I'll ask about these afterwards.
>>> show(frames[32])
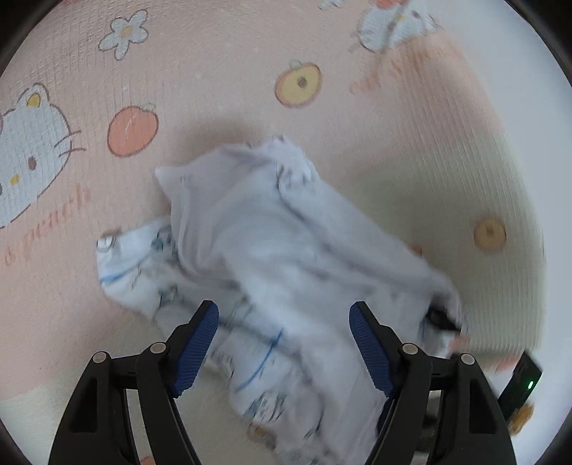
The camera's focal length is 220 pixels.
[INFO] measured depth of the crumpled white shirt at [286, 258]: 200 millimetres
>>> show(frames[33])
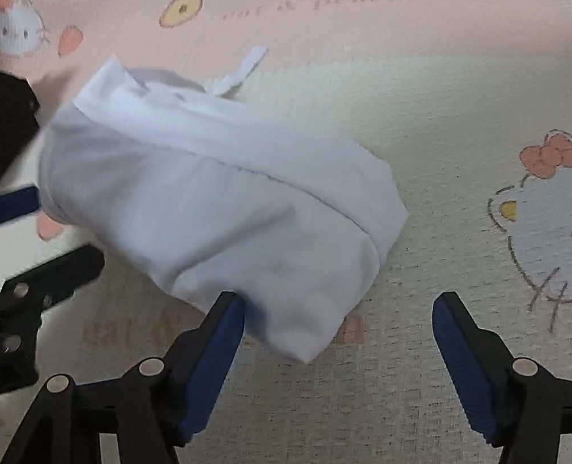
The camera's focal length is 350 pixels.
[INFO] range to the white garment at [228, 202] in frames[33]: 124 millimetres
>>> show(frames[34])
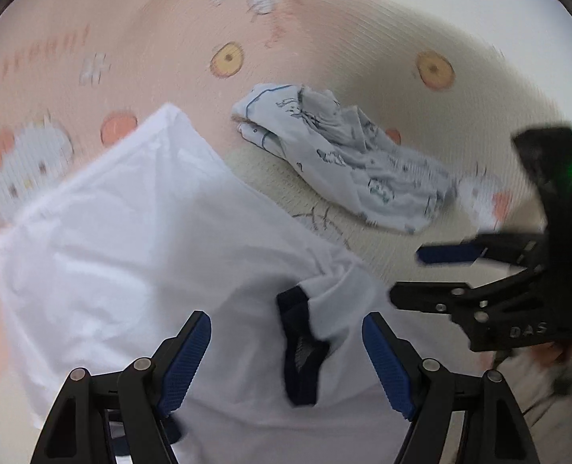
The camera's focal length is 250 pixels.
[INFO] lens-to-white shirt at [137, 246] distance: 204 millimetres
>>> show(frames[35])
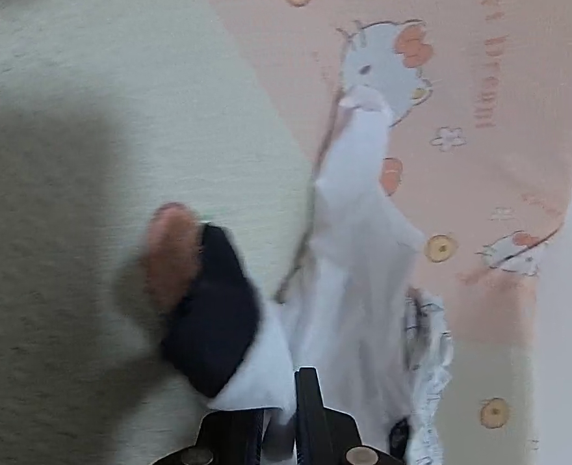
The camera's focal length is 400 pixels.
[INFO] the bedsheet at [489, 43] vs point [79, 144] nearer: point [79, 144]
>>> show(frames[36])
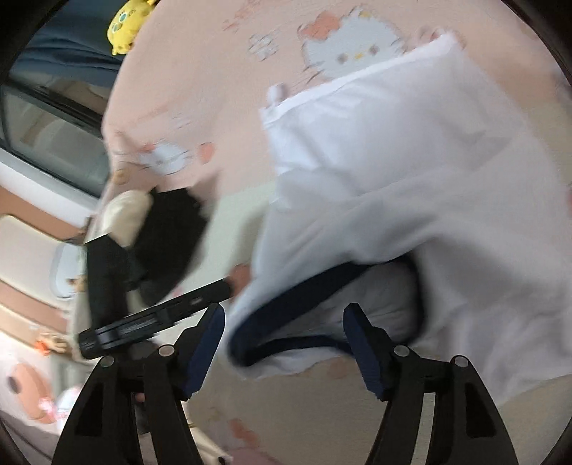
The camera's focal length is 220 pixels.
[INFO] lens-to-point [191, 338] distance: 83 millimetres
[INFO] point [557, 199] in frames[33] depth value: 160 millimetres
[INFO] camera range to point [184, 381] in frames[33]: 78 millimetres
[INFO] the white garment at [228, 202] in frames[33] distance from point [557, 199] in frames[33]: 184 millimetres
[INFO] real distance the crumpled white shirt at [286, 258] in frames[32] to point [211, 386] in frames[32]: 140 millimetres
